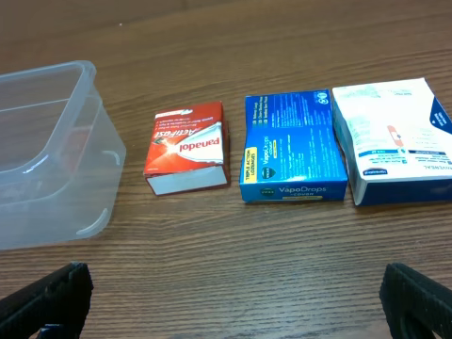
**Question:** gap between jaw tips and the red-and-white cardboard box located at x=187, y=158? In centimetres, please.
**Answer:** 18.1 centimetres

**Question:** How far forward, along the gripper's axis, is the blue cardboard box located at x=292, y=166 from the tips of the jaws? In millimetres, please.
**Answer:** 148 millimetres

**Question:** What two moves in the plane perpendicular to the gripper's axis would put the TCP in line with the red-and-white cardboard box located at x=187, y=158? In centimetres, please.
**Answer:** left 3.9 centimetres, down 3.2 centimetres

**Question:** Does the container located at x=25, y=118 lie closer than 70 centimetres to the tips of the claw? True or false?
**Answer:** true

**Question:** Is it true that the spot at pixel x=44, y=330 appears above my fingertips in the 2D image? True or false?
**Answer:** false

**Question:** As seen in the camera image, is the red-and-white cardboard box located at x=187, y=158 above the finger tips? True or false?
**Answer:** true

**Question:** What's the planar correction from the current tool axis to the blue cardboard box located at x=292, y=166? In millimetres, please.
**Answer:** right 47 millimetres, down 27 millimetres

